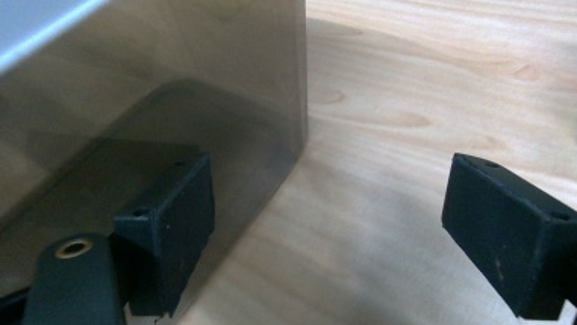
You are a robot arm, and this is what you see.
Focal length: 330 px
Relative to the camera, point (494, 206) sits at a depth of 7.9 cm.
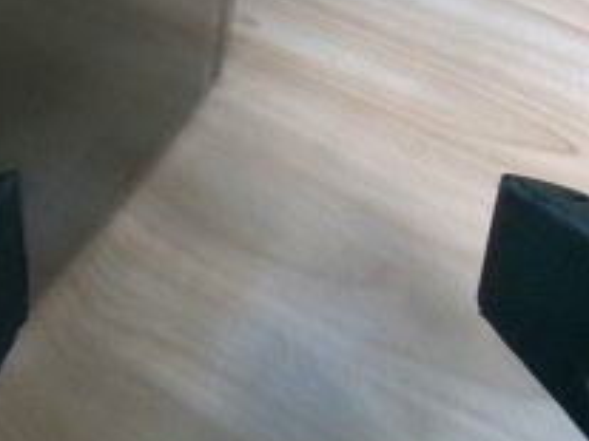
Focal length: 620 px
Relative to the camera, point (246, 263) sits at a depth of 14.8 cm.
